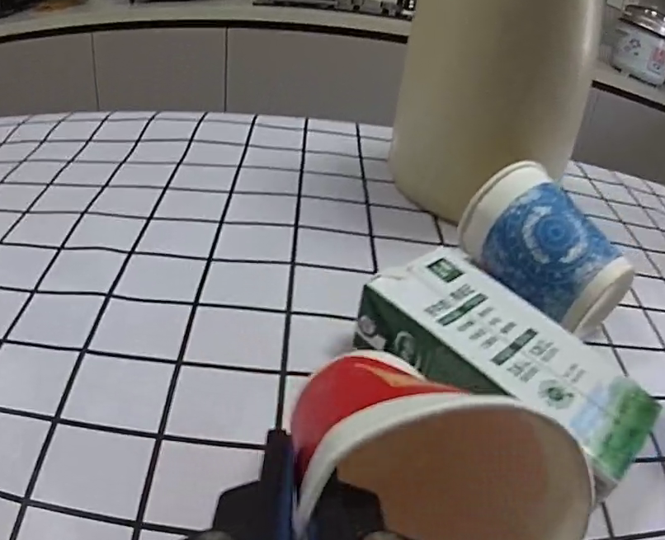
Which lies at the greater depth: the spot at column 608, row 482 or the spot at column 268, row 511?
The spot at column 608, row 482

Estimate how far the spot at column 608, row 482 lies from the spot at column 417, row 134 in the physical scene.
About 24.7 centimeters

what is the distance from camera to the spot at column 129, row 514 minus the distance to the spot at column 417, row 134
About -17.2 centimeters

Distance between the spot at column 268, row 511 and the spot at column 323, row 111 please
About 155.2 centimeters

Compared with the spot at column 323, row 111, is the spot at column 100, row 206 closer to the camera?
Yep

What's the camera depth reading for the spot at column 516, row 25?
About 26.2 centimeters

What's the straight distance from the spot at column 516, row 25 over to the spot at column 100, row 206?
About 28.8 centimeters

